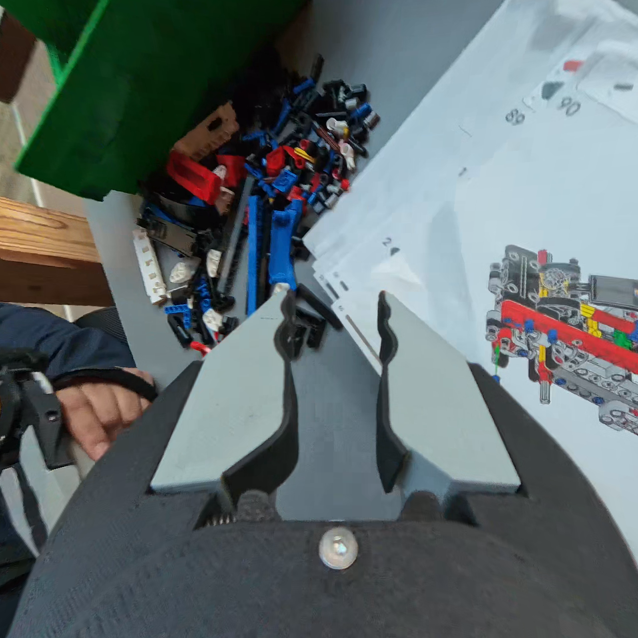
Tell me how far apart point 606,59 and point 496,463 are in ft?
0.65

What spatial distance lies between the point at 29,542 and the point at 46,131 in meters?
0.30

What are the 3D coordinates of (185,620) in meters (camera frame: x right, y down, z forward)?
(-0.017, 0.040, 0.043)

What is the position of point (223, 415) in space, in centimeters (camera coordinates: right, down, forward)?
(-2.2, 2.3, 7.7)

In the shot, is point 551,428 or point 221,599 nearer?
point 221,599

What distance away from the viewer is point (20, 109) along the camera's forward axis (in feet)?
8.62

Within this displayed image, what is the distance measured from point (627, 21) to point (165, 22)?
26.8 centimetres

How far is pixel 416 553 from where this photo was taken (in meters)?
0.05

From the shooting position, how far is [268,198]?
26.7cm

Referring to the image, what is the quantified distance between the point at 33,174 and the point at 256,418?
0.36 m

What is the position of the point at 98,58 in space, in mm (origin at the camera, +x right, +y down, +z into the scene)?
(-151, -180, 237)

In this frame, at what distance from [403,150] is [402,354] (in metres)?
0.17

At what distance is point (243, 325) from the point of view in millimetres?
112

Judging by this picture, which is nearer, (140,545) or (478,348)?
(140,545)

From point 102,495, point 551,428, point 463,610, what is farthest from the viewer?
point 551,428

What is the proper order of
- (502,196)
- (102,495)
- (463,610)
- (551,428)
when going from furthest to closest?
1. (502,196)
2. (551,428)
3. (102,495)
4. (463,610)

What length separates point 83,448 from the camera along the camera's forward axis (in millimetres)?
260

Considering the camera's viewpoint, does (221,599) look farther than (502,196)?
No

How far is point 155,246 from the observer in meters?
0.36

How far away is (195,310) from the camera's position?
309mm

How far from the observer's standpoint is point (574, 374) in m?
0.14

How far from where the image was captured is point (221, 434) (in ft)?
0.24

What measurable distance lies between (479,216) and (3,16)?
1.764 ft
